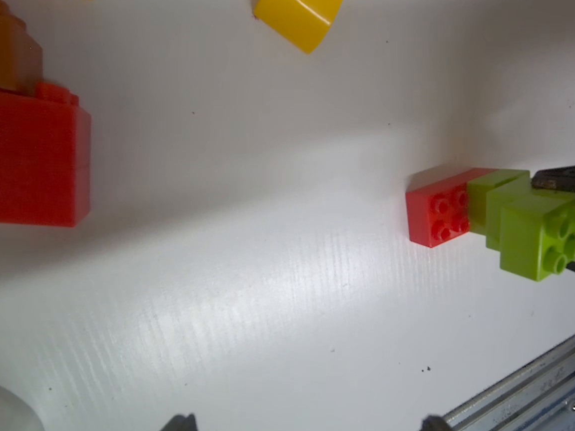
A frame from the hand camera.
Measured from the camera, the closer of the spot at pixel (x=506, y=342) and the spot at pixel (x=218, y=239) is the spot at pixel (x=218, y=239).
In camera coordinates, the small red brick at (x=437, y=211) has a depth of 7.5 inches.
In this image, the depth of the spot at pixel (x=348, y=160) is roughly 7.4 inches.
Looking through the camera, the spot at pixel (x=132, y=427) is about 6.6 inches away.
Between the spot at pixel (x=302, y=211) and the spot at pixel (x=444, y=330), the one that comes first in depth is the spot at pixel (x=302, y=211).
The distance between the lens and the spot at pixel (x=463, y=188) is 7.8 inches.
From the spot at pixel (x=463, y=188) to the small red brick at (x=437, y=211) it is 1.0 inches.
